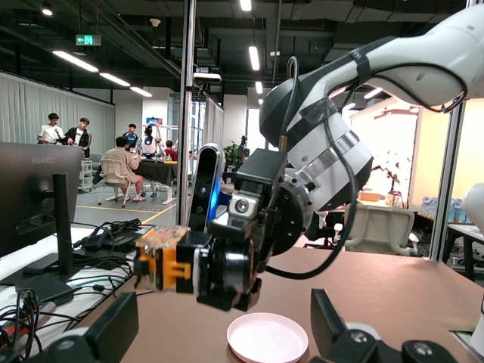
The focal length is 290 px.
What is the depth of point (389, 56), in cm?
40.8
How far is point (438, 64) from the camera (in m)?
0.397
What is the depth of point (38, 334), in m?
0.672
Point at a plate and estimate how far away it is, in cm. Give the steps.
Location: (259, 336)
Endpoints: (227, 337), (307, 337)
Apparent size = 307 - 227 = 80 px
Physical size: about 18.0 cm
Distance = focal length * physical size / apparent size = 290 * 18.0 / 80 = 65.2 cm
